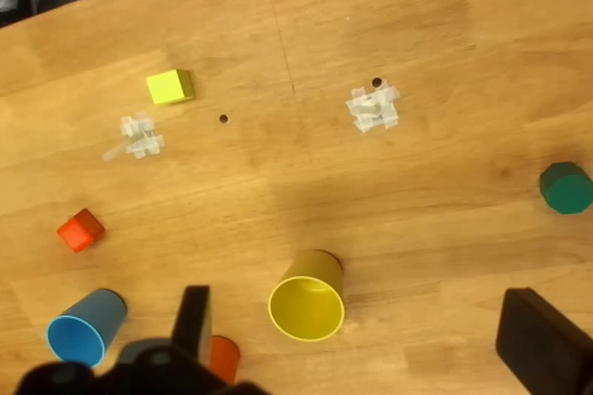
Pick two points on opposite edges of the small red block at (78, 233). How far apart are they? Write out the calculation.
True span: about 4.6 cm
Endpoints: (67, 244), (96, 218)
Apparent span = sqrt((96 - 67)^2 + (244 - 218)^2) = 39 px
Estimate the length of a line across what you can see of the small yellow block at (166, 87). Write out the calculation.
True span: about 4.4 cm
Endpoints: (149, 91), (192, 82)
Apparent span = sqrt((192 - 149)^2 + (91 - 82)^2) = 44 px
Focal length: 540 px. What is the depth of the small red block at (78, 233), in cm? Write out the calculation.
Depth = focal length * true span / apparent span = 540 * 4.6 / 39 = 63.7 cm
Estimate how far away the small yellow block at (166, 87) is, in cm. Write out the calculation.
Depth = focal length * true span / apparent span = 540 * 4.4 / 44 = 54.0 cm
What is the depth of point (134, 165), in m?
0.62
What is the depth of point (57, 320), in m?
0.65
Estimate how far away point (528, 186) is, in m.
0.52
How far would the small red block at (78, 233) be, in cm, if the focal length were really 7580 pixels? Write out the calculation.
Depth = focal length * true span / apparent span = 7580 * 4.6 / 39 = 894.1 cm
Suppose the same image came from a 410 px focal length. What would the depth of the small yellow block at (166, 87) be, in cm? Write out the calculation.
Depth = focal length * true span / apparent span = 410 * 4.4 / 44 = 41.0 cm
